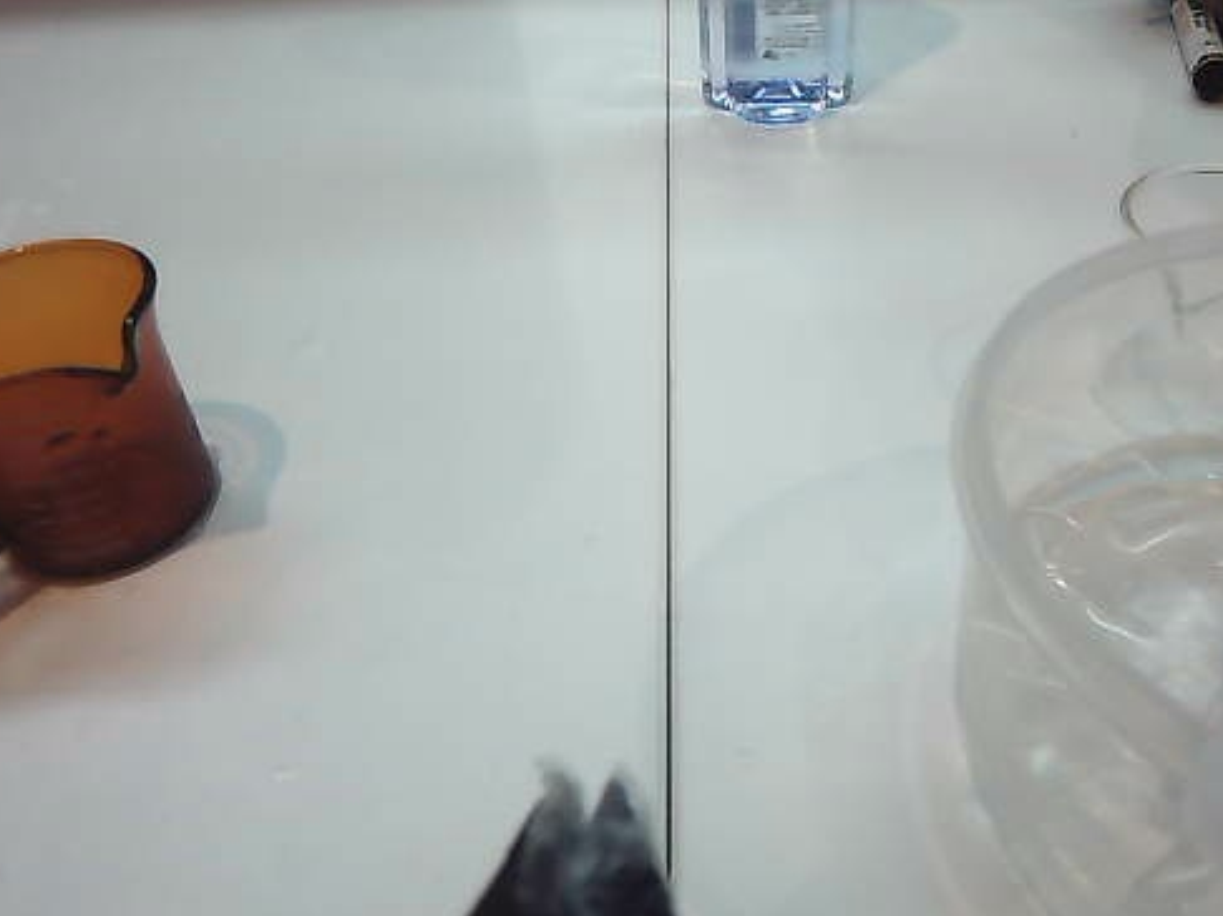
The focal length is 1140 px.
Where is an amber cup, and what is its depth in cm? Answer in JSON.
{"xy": [33, 413], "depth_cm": 24.3}
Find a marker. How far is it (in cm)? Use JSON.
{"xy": [1191, 39], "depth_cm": 47.1}
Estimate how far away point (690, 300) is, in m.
0.36
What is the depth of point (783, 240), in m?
0.38
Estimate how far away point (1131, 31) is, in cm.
50.9
